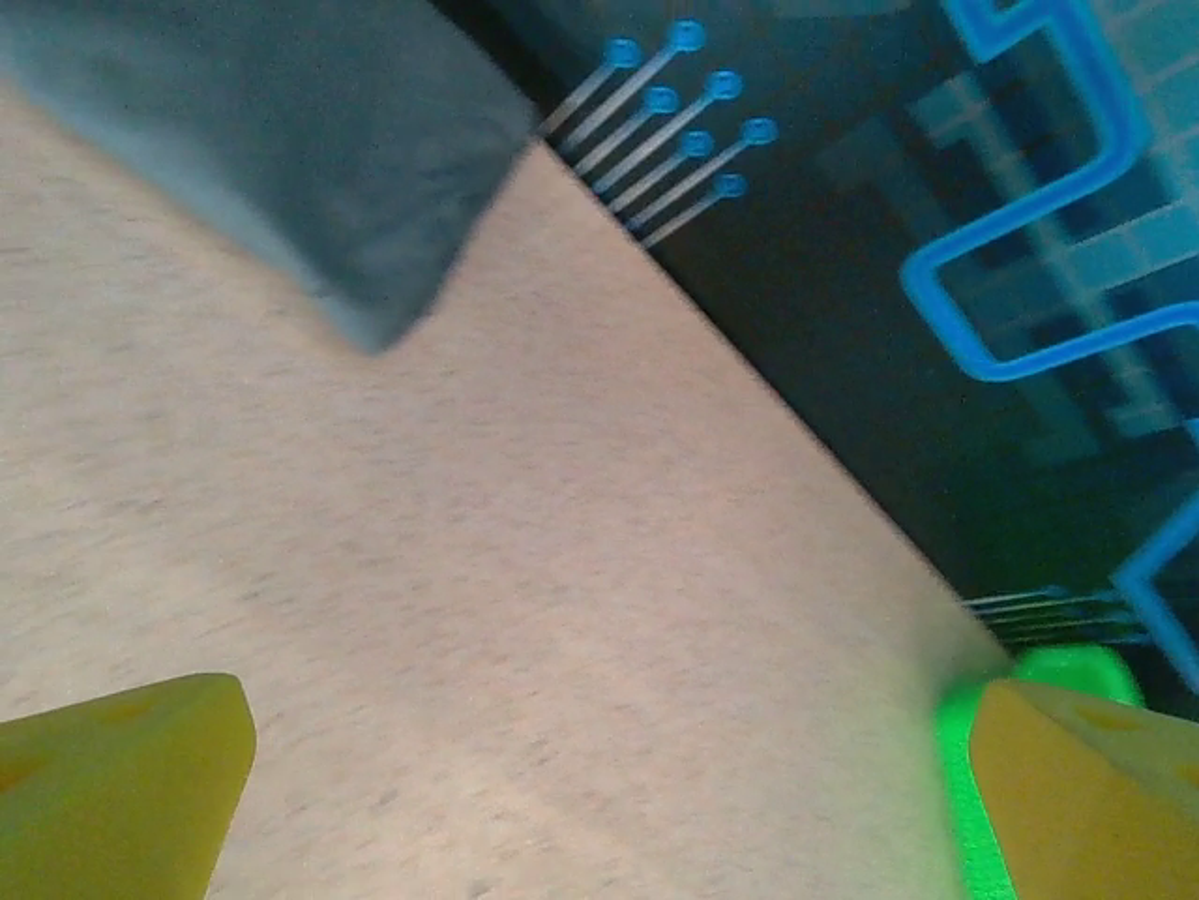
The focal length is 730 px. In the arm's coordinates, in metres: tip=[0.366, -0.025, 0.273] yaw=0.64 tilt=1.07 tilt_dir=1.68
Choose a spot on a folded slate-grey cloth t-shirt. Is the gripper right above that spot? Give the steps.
Folded slate-grey cloth t-shirt: pixel (263, 132)
Where the gripper would land: (149, 731)
Gap right in the picture ≈ -0.017 m (as if seen from straight overhead; perspective puts the point's pixel right of the landing spot)
Gap up in the picture ≈ 0.255 m
Picture right, in the arm's axes = (cos(yaw), sin(yaw)) = (cos(0.64), sin(0.64)) = (0.802, 0.597)
Picture up, in the arm's axes = (-sin(yaw), cos(yaw)) = (-0.597, 0.802)
Move = gap right · picture right + gap up · picture up = -0.017 · (0.802, 0.597) + 0.255 · (-0.597, 0.802) = (-0.166, 0.194) m
Goal = tip + move = (0.366, -0.025) + (-0.166, 0.194) = (0.200, 0.169) m
Length of the move = √((-0.166)² + 0.194²) = 0.255 m
Lined up (within 0.02 m)? 0.255 ≥ 0.02, so no
